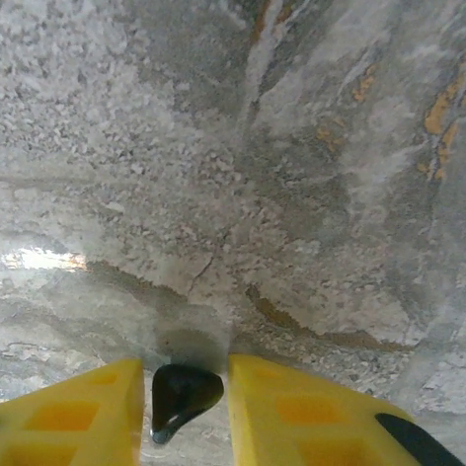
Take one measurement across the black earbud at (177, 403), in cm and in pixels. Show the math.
True size ≈ 1.4 cm
Endpoints: (154, 403), (214, 405)
Size in the image = √((214 - 154)² + (405 - 403)²) = 60 px
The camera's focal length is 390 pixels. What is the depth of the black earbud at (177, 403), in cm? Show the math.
Distance from the camera = focal length · true size / size in the image = 390 · 1.4 / 60 = 9.1 cm
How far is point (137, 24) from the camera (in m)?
0.06
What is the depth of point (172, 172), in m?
0.07
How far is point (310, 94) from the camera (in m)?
0.06
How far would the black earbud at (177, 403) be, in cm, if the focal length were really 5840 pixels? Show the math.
Distance from the camera = focal length · true size / size in the image = 5840 · 1.4 / 60 = 136.3 cm
